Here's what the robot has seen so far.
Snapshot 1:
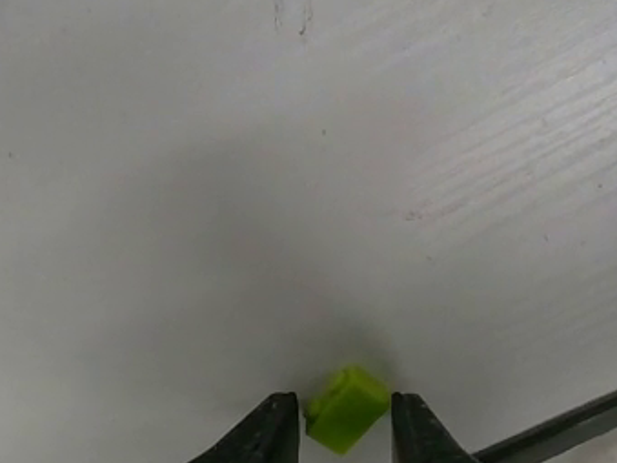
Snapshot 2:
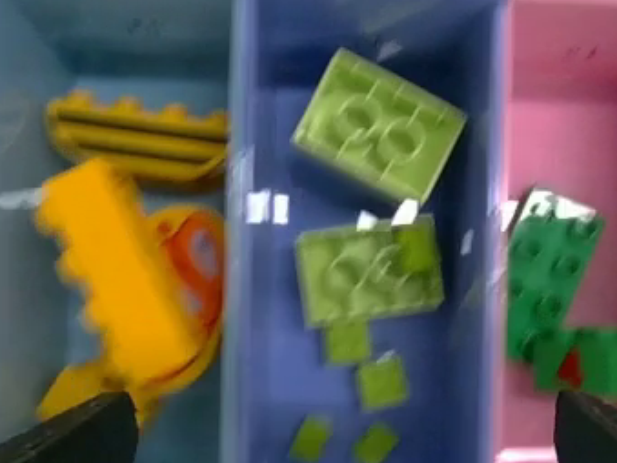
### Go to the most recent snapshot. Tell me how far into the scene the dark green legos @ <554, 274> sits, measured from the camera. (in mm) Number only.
267

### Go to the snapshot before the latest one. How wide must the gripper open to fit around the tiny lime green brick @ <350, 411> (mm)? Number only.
19

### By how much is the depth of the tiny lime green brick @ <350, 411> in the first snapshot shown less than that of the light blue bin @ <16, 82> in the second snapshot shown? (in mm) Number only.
72

